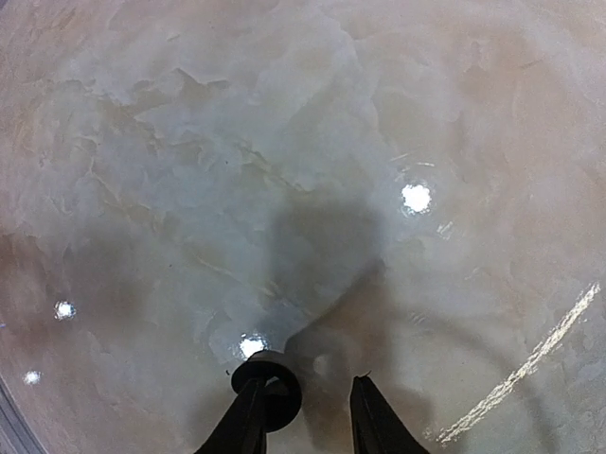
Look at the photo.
<question>Roughly how far is pixel (196, 108) from pixel (286, 22) in the actual scene in meters? Digits only.</question>
<answer>0.049</answer>
<question>distance from camera to pixel (528, 202) in meters? Digits only.</question>
<answer>0.090</answer>
<question>Give the 3D distance separating pixel (291, 85) and pixel (528, 202). (Unit: meters) Digits only.</question>
<answer>0.092</answer>
